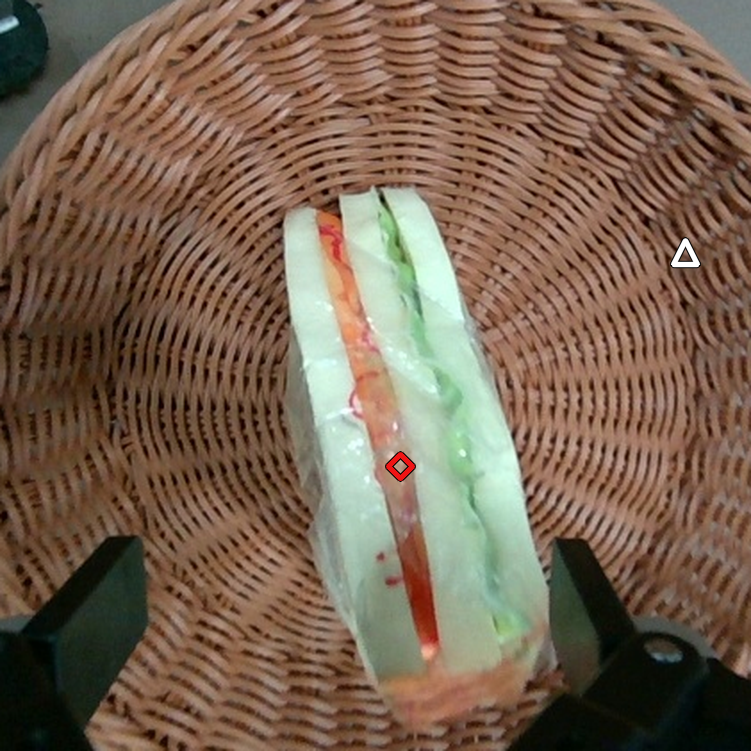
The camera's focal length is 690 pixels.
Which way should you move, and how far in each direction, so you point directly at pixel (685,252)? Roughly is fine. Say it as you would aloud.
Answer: Right by eleven centimetres / up by seven centimetres
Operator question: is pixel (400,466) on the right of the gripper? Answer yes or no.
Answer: Yes
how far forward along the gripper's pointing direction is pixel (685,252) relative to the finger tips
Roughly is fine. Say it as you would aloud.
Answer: Ten centimetres
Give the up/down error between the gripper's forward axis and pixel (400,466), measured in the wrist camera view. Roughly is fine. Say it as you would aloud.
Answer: Up by two centimetres
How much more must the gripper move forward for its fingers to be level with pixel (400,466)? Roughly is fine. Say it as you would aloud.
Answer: One centimetre
